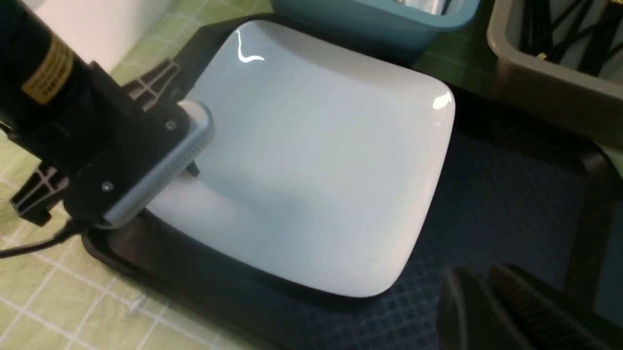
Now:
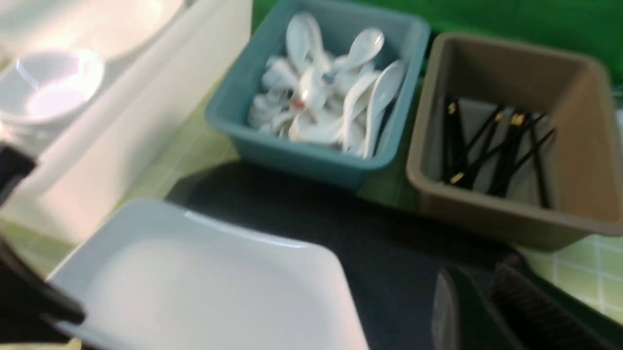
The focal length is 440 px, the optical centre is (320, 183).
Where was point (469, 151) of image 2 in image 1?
[555, 30]
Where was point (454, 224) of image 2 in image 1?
[528, 113]
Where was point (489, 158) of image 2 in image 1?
[578, 40]
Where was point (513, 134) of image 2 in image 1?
[611, 15]
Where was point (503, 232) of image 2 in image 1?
[588, 127]
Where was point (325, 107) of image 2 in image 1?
out of view
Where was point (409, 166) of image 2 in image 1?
[490, 29]
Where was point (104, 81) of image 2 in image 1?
out of view
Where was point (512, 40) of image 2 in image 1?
out of view
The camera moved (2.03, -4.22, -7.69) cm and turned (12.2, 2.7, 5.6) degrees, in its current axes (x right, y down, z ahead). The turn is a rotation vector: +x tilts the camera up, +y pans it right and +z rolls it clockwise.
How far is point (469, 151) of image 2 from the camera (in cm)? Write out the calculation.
Same point in image 1: (555, 30)
Lens distortion: small
Corrected for the turn = (555, 30) rotated by (-12.2, -2.7, -5.6) degrees = (507, 112)
Shift in y = 112 - 151 = -39 px
Pixels from centre = 112 - 183 = -71 px
Depth = (focal length × move down - pixels from centre × move ahead) / shift = (440 × (-4.22) - (-71) × (-7.69)) / (-39) = (-1856.8 - 545.99) / (-39) = -2402.79 / (-39) = 61.6 cm
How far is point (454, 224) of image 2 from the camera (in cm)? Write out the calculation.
Same point in image 1: (528, 113)
Lens distortion: small
Corrected for the turn = (528, 113) rotated by (-12.2, -2.7, -5.6) degrees = (497, 189)
Shift in x = 497 - 454 = 43 px
Pixels from centre = 497 - 320 = 177 px
Depth = (focal length × move right - pixels from centre × move ahead) / shift = (440 × 2.03 - 177 × (-7.69)) / 43 = (893.2 - (-1361.13)) / 43 = 2254.33 / 43 = 52.4 cm
